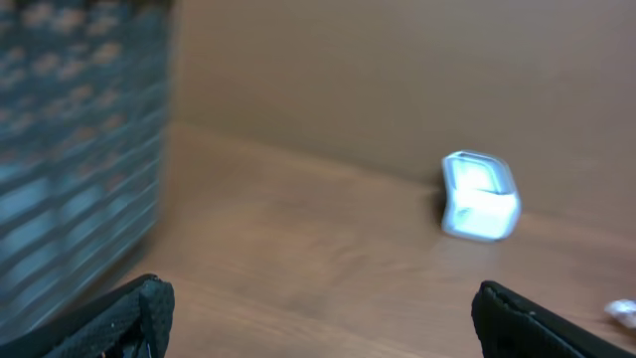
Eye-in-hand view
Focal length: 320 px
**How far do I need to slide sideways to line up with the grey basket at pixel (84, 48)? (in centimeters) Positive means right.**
-13.0

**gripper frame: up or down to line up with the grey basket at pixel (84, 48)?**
up

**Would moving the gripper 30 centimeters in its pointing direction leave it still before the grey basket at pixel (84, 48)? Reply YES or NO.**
NO

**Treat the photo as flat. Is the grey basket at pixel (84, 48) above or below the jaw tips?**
above

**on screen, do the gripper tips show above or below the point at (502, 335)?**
above

